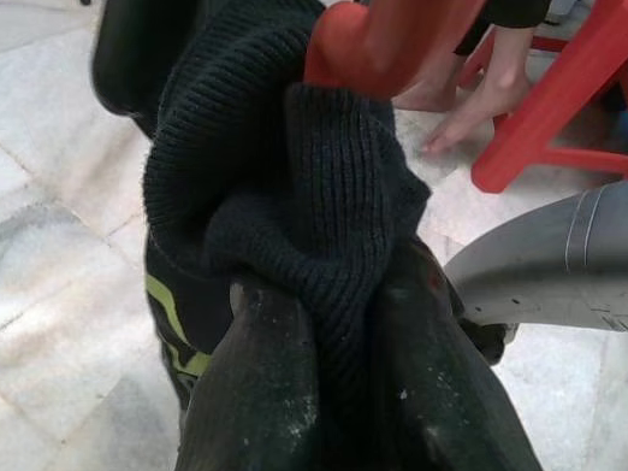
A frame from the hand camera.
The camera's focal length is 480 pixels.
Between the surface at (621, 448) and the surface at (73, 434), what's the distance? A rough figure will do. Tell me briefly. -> My estimate is 88 cm.
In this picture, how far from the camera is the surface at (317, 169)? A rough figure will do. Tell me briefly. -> About 7 cm from the camera.
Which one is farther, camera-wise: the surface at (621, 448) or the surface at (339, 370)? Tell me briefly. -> the surface at (621, 448)
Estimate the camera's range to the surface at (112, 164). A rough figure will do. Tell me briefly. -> That's 88 cm.
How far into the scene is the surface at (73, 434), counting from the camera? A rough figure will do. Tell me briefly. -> It's 66 cm away.
